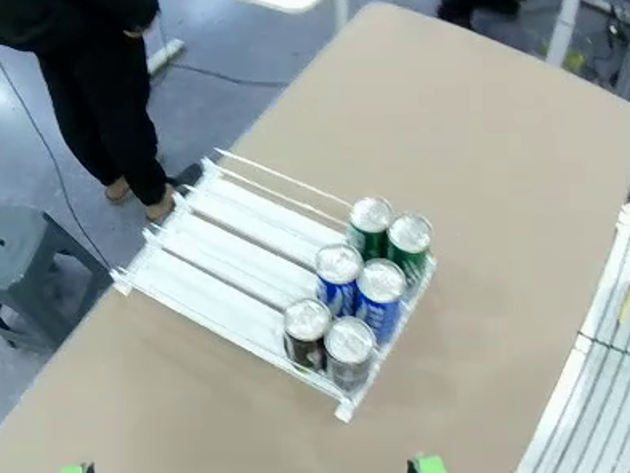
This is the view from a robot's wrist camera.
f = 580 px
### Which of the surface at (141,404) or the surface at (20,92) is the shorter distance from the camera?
That would be the surface at (141,404).

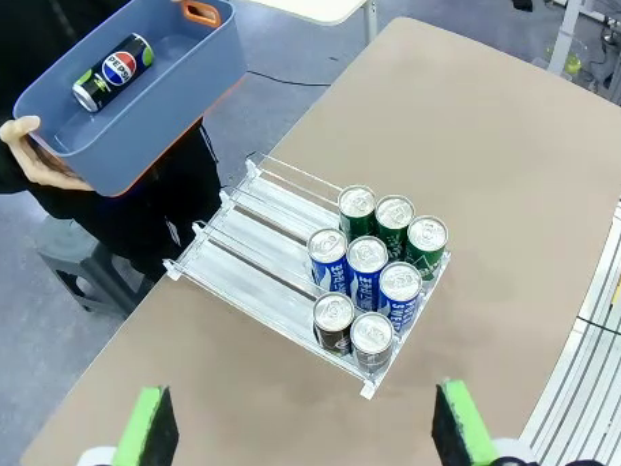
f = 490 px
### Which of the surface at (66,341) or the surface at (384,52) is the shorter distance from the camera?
That would be the surface at (384,52).

